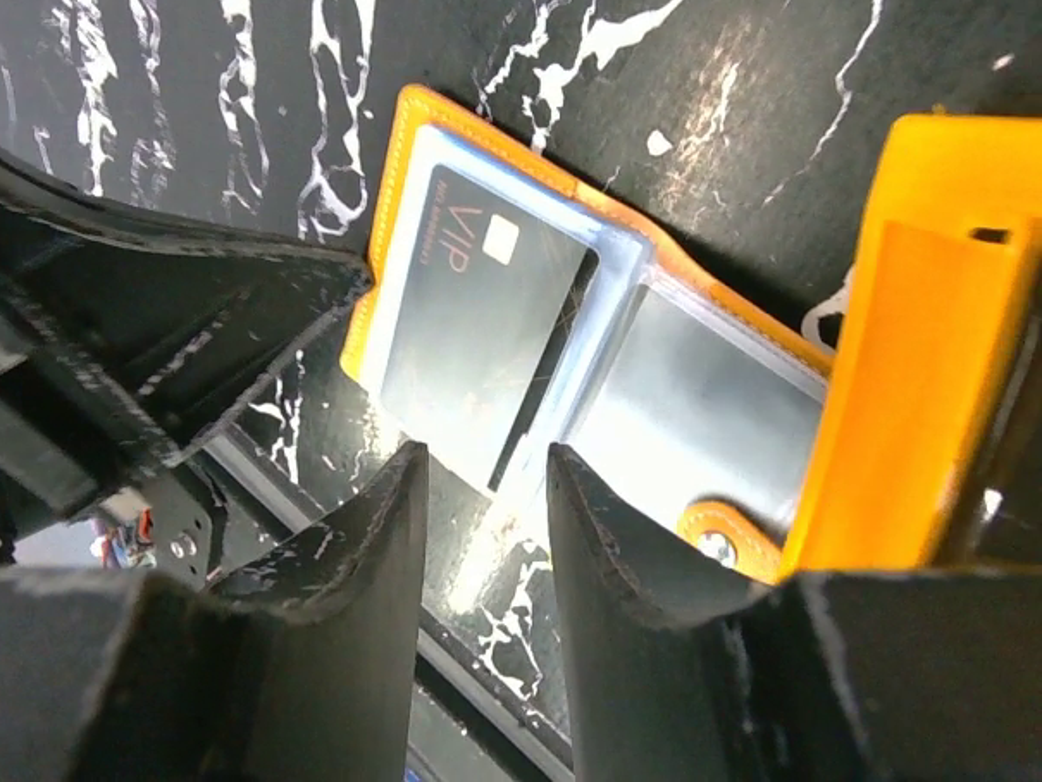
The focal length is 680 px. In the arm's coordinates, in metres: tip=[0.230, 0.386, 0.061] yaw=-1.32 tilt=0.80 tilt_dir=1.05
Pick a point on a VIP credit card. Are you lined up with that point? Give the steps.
VIP credit card: at (496, 281)
Spot straight below the gripper: (576, 409)
Gap right in the image ≈ -0.025 m
Gap up in the image ≈ 0.032 m
Image right, in the arm's axes = (cos(yaw), sin(yaw)) = (cos(-1.32), sin(-1.32)) = (0.248, -0.969)
Image up, in the arm's axes = (-sin(yaw), cos(yaw)) = (0.969, 0.248)
Move = gap right * image right + gap up * image up = -0.025 * (0.248, -0.969) + 0.032 * (0.969, 0.248) = (0.025, 0.032) m
Target = tip + move = (0.230, 0.386) + (0.025, 0.032) = (0.255, 0.418) m
Distance to move = sqrt(0.025^2 + 0.032^2) = 0.041 m
Lined up (within 0.02 m)? 0.041 >= 0.02, so no
